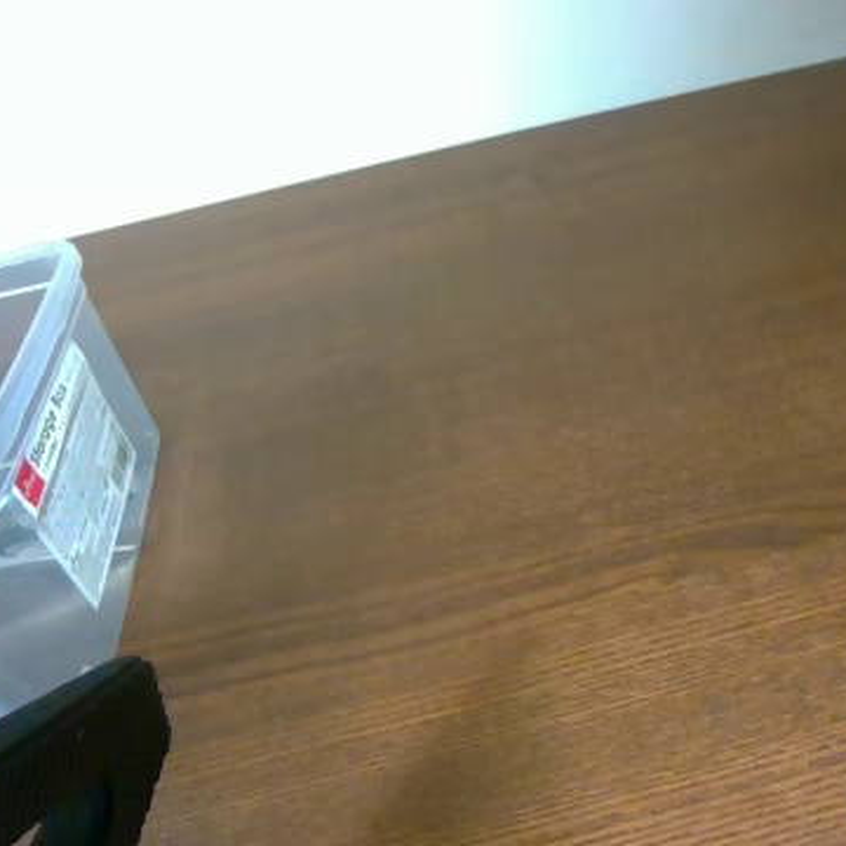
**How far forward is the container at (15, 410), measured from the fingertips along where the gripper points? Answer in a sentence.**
Along where the gripper points, the separation between its tips and the container at (15, 410) is 13.2 centimeters.

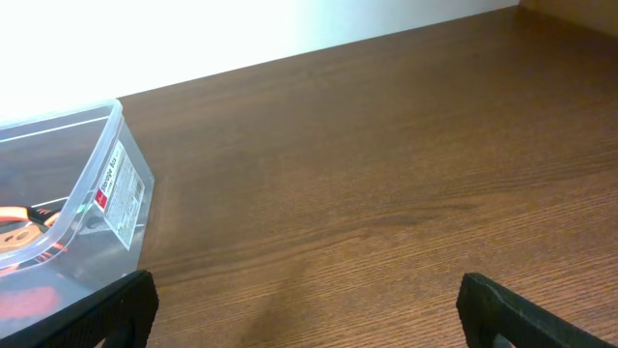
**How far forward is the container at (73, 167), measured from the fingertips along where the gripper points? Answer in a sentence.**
Along where the gripper points, the separation between its tips and the container at (73, 167) is 26.6 centimeters.

